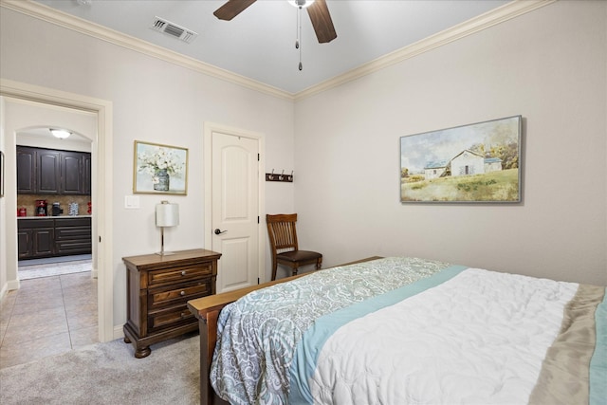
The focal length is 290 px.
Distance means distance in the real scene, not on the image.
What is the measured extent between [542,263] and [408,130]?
158 cm

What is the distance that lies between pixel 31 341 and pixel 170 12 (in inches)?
121

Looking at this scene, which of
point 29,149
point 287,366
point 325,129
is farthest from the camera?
point 29,149

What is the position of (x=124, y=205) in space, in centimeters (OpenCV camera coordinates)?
(-166, 3, 269)

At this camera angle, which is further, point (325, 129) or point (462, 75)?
point (325, 129)

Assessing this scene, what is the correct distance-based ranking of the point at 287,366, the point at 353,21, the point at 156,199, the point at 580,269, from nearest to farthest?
1. the point at 287,366
2. the point at 580,269
3. the point at 353,21
4. the point at 156,199

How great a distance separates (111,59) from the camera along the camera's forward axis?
2613 mm

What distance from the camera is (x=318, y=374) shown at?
980 millimetres

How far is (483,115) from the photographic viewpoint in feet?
7.94

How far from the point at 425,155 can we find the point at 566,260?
1318 mm

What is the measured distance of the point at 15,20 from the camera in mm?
2193

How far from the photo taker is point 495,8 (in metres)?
2.27

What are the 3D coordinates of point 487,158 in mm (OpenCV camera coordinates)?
(1514, -358, 2371)

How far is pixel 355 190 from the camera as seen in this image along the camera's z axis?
11.0 ft

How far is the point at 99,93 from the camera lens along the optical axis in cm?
255

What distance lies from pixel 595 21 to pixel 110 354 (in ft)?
14.3

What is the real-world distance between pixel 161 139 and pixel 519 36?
10.7ft

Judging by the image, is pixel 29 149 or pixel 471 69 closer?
pixel 471 69

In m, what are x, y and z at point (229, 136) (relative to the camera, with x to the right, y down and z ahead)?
(-0.88, -0.80, 3.47)

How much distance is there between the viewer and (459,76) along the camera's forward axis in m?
2.56

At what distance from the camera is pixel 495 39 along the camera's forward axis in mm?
2363

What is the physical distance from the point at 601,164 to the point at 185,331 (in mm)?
3406

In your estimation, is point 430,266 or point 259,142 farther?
point 259,142
